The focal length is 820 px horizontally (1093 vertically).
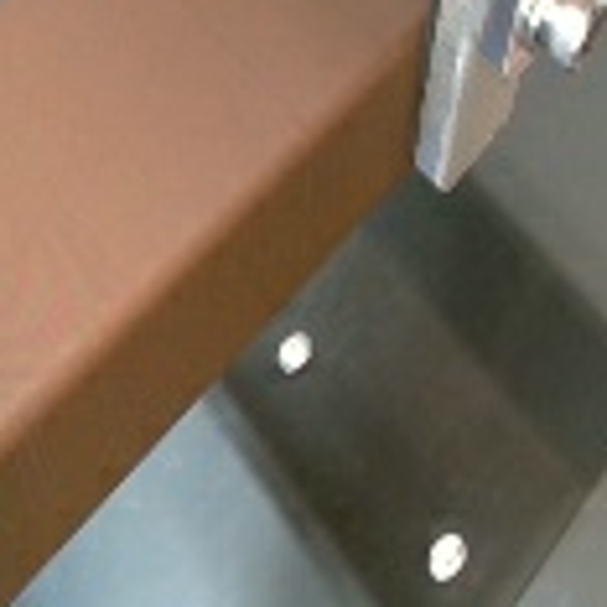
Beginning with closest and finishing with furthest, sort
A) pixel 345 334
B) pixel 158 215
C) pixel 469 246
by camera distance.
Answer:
1. pixel 158 215
2. pixel 469 246
3. pixel 345 334

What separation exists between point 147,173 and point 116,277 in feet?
0.043

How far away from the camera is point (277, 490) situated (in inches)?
9.76

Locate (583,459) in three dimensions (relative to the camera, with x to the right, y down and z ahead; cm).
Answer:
(9.4, 3.8, 27.8)

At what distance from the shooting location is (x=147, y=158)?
0.108 meters

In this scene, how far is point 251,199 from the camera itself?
10.7 centimetres

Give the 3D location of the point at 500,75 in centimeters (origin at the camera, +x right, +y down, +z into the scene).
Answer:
(3.1, -2.7, 12.5)

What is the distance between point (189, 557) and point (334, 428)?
2.52 inches

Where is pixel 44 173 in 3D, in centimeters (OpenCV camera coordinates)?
(-3.4, -1.3, 10.6)

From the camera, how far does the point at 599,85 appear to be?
323 millimetres

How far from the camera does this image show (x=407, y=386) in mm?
300

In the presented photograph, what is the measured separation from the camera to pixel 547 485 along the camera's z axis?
0.283 m

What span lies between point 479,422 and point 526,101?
0.103 meters

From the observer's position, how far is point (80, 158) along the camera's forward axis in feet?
0.353

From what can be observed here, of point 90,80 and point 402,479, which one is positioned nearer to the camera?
point 90,80

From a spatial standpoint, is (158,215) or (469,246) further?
(469,246)

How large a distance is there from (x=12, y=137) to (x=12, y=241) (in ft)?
0.044

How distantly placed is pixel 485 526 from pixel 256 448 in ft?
0.280

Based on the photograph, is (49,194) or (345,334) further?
(345,334)

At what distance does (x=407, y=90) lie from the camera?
0.126 metres

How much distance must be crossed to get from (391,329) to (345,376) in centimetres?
2.2

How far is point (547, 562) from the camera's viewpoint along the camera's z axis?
0.284 metres

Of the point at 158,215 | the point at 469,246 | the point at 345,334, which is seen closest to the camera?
the point at 158,215
